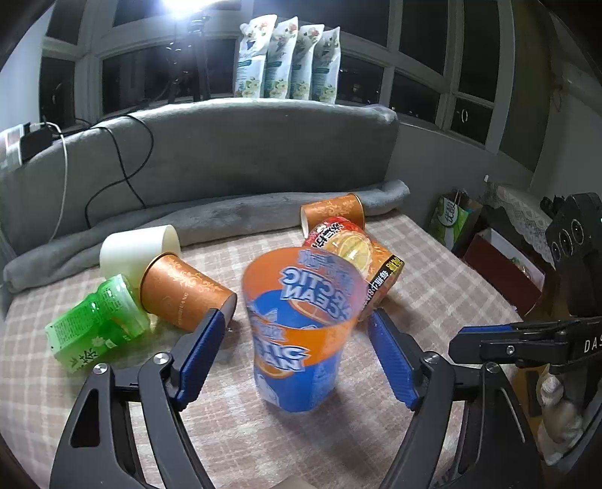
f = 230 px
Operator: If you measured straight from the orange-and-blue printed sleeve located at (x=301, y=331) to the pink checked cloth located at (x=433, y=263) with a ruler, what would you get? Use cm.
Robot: 32.1
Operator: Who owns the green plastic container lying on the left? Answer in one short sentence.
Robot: I can't tell from the photo who owns it.
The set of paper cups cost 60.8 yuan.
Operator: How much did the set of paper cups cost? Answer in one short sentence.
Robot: The set of paper cups cost 60.8 yuan.
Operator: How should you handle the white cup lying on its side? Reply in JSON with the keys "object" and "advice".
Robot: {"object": "white cup", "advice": "Grip it gently by the sides so it doesn't get crushed."}
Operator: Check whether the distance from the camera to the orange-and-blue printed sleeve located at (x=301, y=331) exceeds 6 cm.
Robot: yep
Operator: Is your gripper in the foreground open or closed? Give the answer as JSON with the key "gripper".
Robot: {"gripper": "open"}
